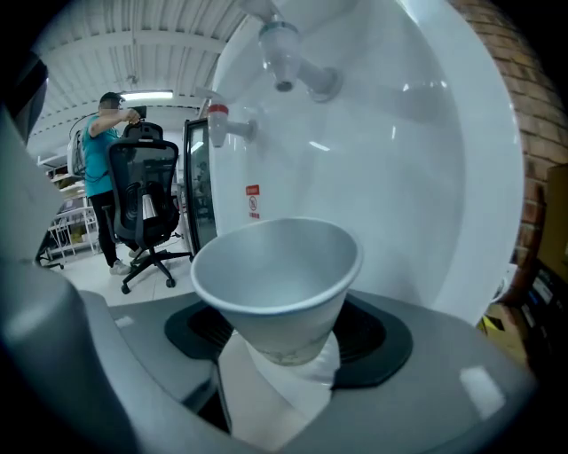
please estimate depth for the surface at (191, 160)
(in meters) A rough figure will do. Approximately 0.62 m.
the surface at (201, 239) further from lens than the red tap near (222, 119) Yes
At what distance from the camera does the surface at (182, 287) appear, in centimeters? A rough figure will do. Estimated at 75 cm.
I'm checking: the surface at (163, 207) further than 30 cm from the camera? Yes
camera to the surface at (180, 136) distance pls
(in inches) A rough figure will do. Maybe 93 in.
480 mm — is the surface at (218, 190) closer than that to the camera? Yes
